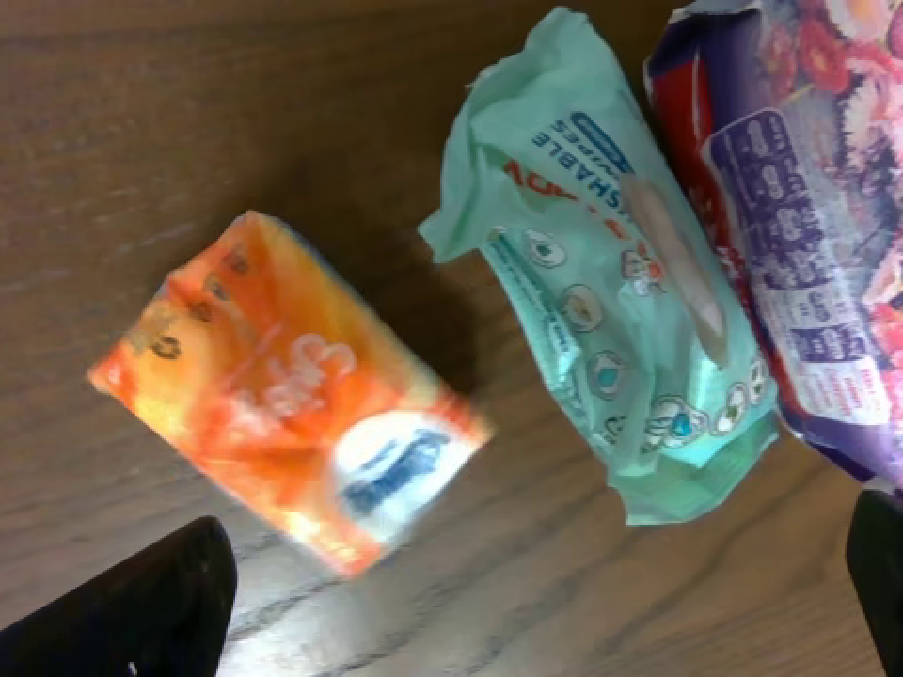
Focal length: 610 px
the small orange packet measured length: 0.075 m
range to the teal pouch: 0.128 m
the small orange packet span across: 0.051 m
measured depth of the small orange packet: 0.129 m
